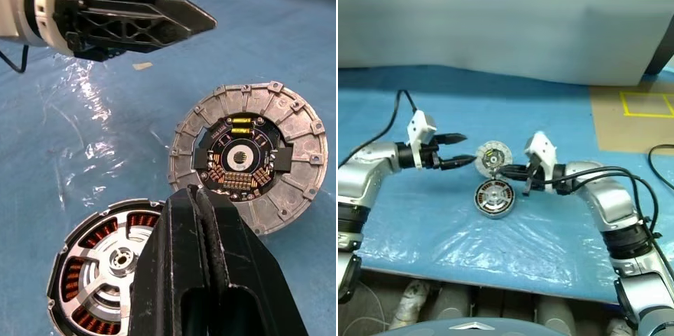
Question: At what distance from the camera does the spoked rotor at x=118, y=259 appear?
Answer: The spoked rotor at x=118, y=259 sits 17.7 cm from the camera.

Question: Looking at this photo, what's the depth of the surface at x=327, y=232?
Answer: Relative to the camera, the surface at x=327, y=232 sits at a depth of 19.2 cm.

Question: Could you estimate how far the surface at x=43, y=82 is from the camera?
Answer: The distance from the camera to the surface at x=43, y=82 comes out to 48.9 cm.

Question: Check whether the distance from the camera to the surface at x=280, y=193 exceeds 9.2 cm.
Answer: yes

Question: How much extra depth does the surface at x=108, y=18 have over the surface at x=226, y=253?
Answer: The additional distance from the camera to the surface at x=108, y=18, beyond the surface at x=226, y=253, is 12.5 cm.

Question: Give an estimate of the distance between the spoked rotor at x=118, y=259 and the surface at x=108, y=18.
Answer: The distance of the spoked rotor at x=118, y=259 from the surface at x=108, y=18 is about 15.0 cm.

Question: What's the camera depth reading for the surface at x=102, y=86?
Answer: The range from the camera to the surface at x=102, y=86 is 42.6 cm.

